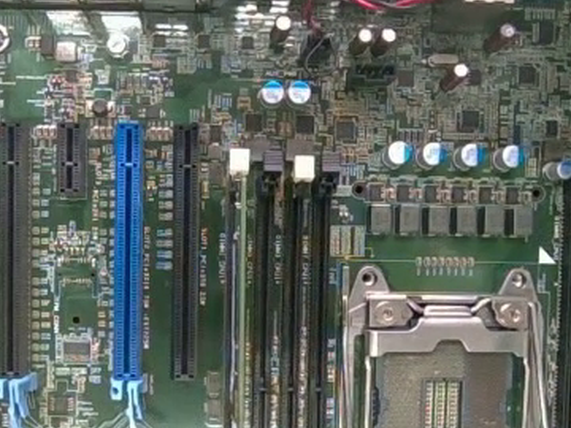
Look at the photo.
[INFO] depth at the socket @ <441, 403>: 23.2 cm
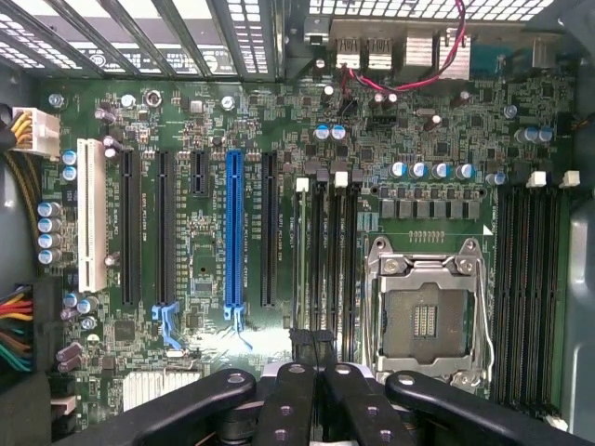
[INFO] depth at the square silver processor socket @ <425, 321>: 22.4 cm
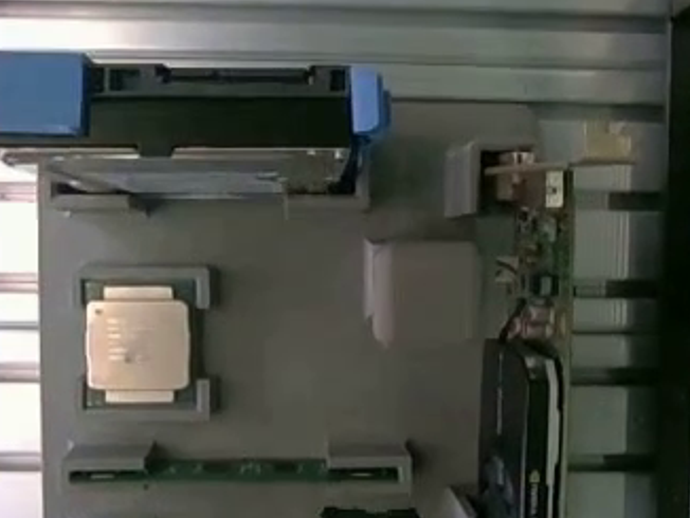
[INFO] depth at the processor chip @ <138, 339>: 34.7 cm
